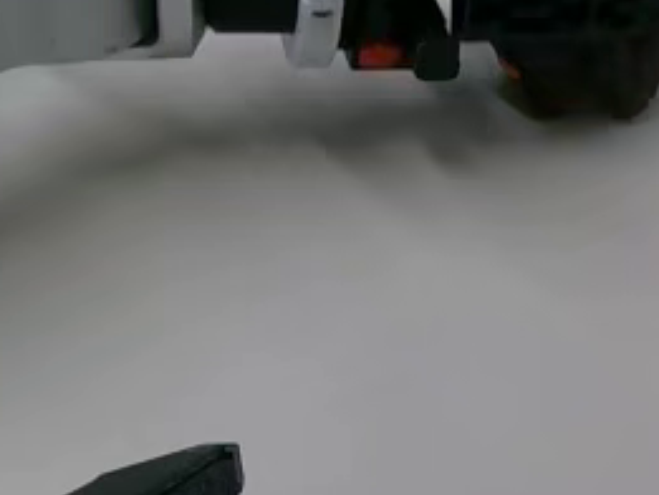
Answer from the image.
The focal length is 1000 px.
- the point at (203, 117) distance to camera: 0.33m
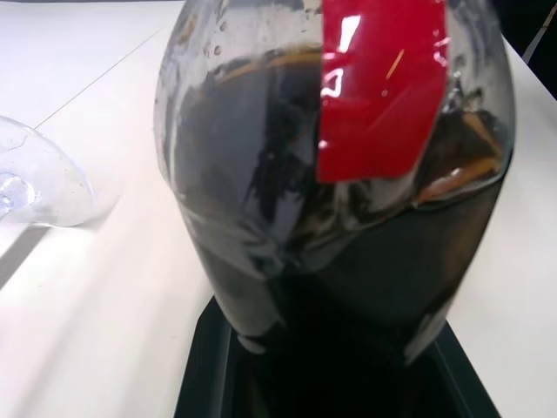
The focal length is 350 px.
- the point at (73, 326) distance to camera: 0.15m
